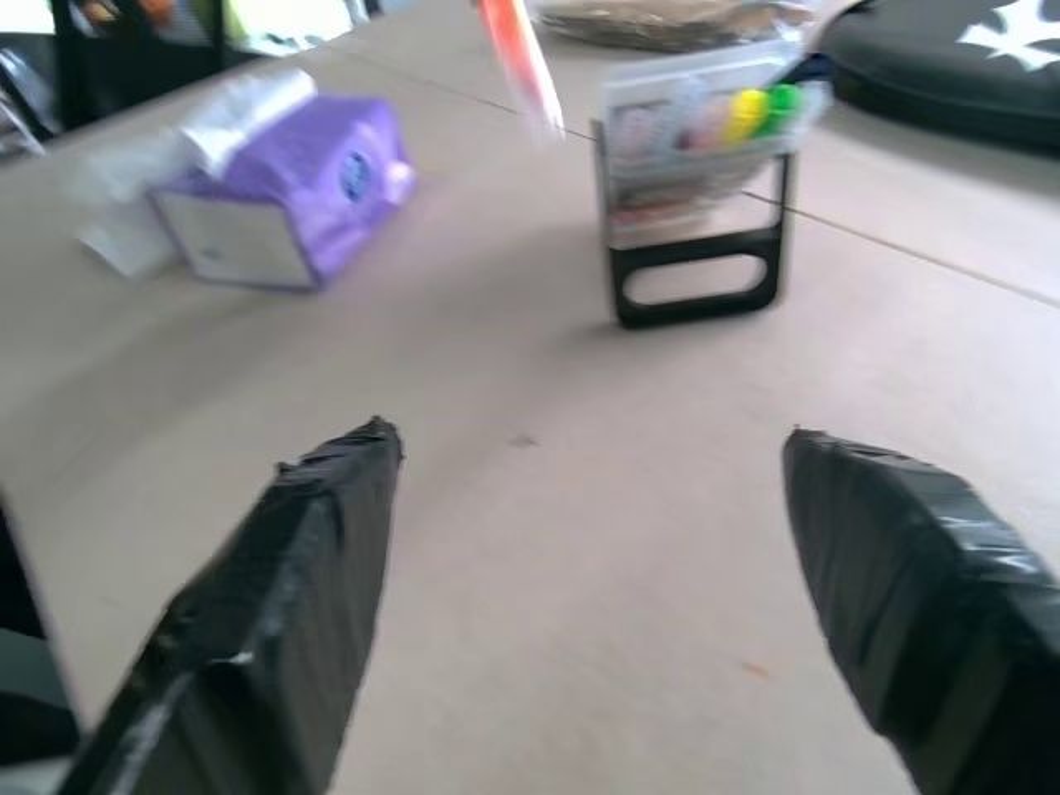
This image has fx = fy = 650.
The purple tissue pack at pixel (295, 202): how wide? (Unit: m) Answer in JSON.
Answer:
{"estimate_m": 0.08}
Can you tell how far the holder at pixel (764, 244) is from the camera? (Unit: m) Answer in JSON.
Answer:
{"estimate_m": 0.26}
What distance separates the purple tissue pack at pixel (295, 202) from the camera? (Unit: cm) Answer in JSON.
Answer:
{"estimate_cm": 32}
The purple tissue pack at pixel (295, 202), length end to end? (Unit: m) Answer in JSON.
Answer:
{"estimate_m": 0.14}
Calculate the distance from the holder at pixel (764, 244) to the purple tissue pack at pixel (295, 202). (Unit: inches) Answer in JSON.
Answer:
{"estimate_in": 9}
